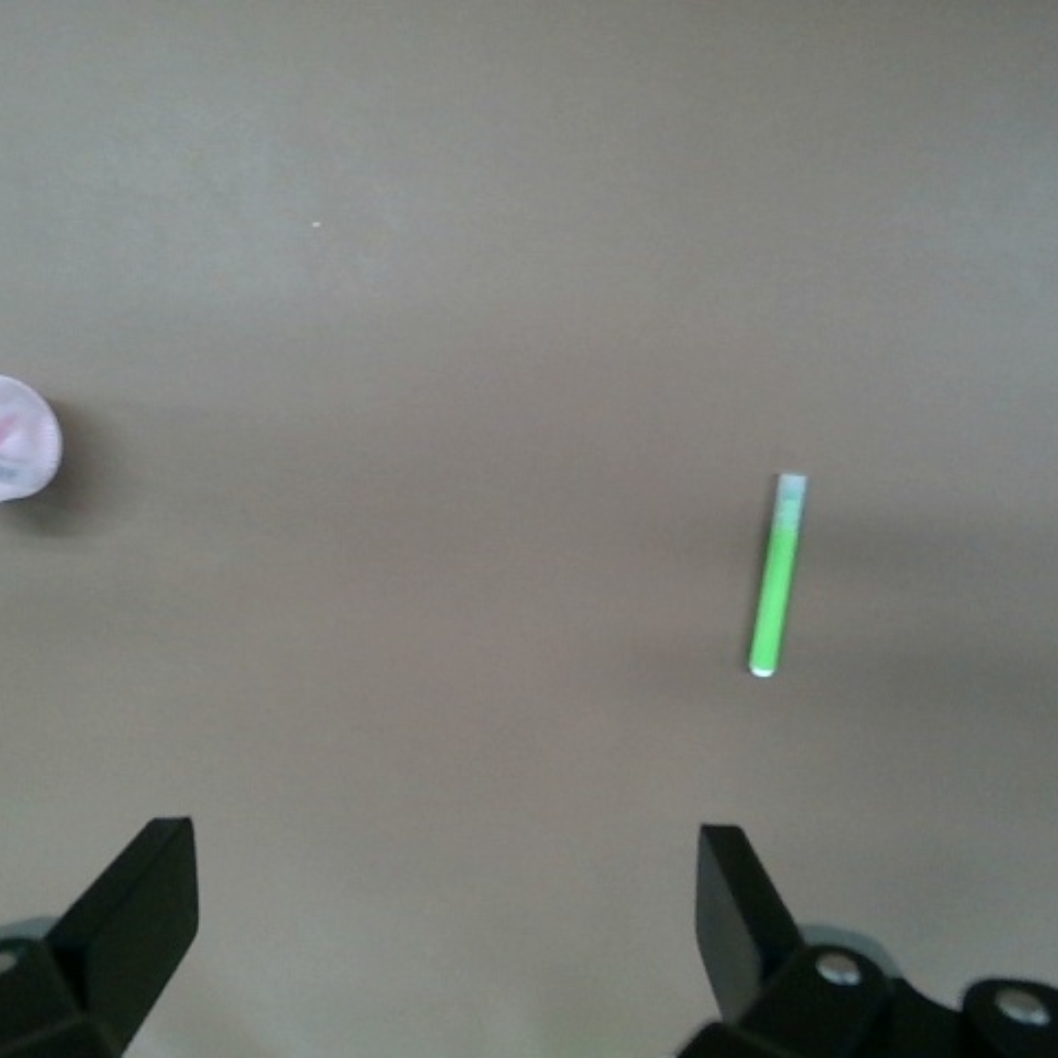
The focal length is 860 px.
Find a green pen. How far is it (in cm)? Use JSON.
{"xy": [783, 541], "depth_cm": 53.2}
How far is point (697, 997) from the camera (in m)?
0.623
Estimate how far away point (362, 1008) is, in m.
0.647
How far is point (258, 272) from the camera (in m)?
0.527
